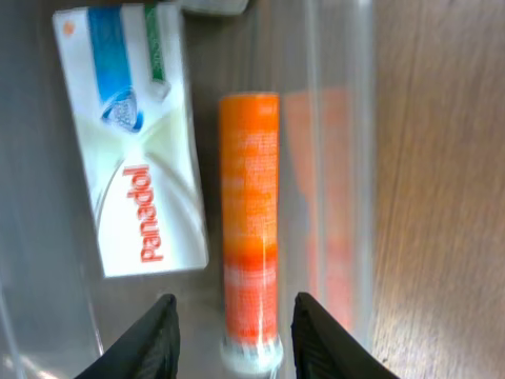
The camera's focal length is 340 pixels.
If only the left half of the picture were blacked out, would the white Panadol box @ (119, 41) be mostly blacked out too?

yes

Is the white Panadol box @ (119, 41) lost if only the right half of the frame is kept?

yes

